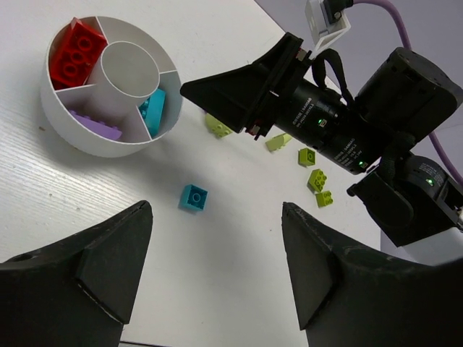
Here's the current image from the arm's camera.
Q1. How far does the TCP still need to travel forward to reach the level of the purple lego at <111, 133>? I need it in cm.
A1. Approx. 16.3 cm.

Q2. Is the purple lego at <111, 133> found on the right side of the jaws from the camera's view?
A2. No

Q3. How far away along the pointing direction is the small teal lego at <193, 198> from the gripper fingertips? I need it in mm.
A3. About 164 mm along the axis.

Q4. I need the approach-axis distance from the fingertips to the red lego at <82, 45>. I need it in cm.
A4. Around 20.6 cm to go.

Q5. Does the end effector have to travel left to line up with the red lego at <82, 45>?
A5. Yes

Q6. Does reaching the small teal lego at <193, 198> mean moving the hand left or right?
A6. Should be left.

